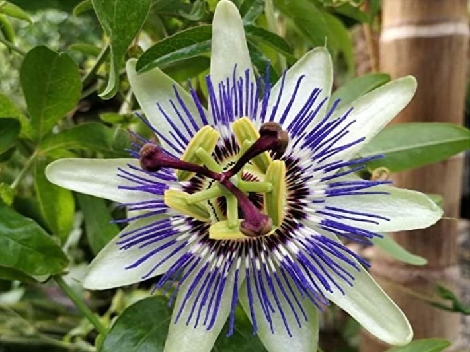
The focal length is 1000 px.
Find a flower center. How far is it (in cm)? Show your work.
Pixel: (229, 179)
Opposite edges: (141, 165), (284, 187)
Size in the image = √((284 − 141)² + (187 − 165)²) = 145 px
Physical size ≈ 3.2 cm
Depth = focal length × physical size / size in the image = 1000 × 3.2 / 145 = 22.1 cm
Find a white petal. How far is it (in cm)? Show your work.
Pixel: (390, 208)
Opposite edges: (325, 204), (441, 212)
Size in the image = √((441 − 325)² + (212 − 204)²) = 116 px
Physical size ≈ 2.6 cm
Depth = focal length × physical size / size in the image = 1000 × 2.6 / 116 = 22.4 cm
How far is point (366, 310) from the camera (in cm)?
22.5
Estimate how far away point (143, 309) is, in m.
0.253
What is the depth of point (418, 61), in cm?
30.9
